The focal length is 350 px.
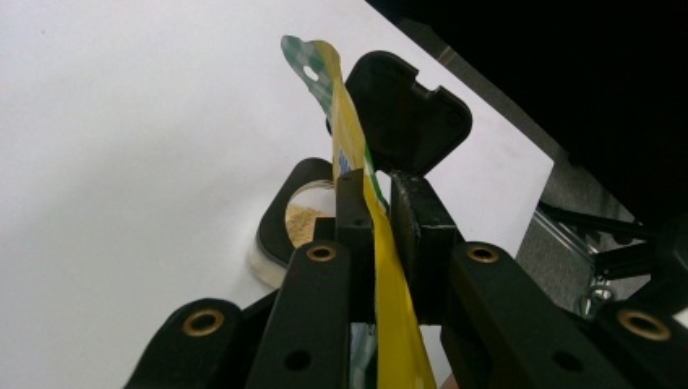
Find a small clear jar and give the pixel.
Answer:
(292, 232)

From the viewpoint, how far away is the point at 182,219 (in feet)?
0.880

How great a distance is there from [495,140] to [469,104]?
0.176 feet

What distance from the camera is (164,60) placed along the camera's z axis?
312 millimetres

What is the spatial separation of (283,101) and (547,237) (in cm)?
130.7

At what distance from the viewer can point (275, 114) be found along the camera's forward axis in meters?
0.331

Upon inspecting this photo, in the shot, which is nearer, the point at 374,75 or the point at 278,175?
the point at 374,75

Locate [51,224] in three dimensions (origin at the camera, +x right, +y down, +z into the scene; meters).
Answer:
(-0.199, 0.021, 0.238)

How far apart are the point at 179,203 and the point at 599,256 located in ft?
5.142

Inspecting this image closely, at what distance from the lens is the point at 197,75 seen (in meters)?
0.318

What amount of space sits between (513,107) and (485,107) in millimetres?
948

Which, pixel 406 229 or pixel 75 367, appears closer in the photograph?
pixel 406 229

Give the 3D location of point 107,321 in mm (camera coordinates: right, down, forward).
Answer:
(-154, 84, 229)

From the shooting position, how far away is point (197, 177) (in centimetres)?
28.4

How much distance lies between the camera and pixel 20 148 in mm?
249

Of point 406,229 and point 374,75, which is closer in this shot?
point 406,229

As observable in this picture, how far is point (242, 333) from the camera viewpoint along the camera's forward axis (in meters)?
0.062

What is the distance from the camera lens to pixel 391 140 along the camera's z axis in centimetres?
21.5
